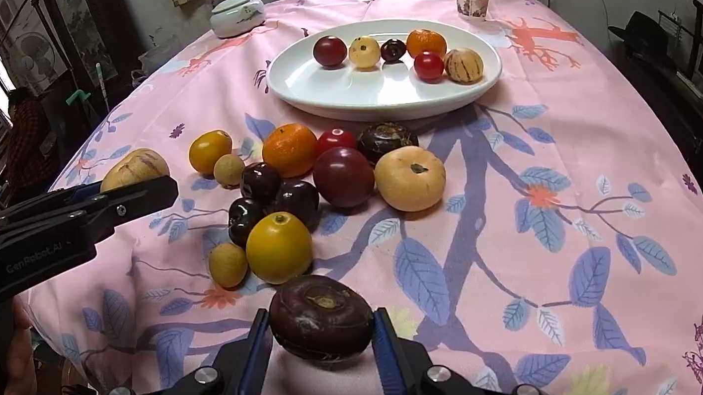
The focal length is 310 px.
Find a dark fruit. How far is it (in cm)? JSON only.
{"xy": [321, 319], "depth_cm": 10.6}
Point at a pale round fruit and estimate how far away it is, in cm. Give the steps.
Pixel: (227, 259)
Edge pixels: (228, 242), (228, 288)
Apparent span = 288 - 242 = 46 px
Real span ~ 2.8 cm
Depth = focal length * real span / apparent span = 310 * 2.8 / 46 = 18.9 cm
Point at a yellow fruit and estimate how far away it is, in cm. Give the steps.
Pixel: (279, 241)
Edge pixels: (248, 262), (309, 232)
Apparent span = sqrt((309 - 248)**2 + (262 - 232)**2) = 68 px
Real span ~ 3.8 cm
Depth = focal length * real span / apparent span = 310 * 3.8 / 68 = 17.3 cm
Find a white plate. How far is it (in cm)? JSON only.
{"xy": [390, 91], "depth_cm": 27.5}
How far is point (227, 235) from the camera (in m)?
0.216
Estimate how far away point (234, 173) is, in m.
0.237
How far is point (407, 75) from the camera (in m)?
0.287
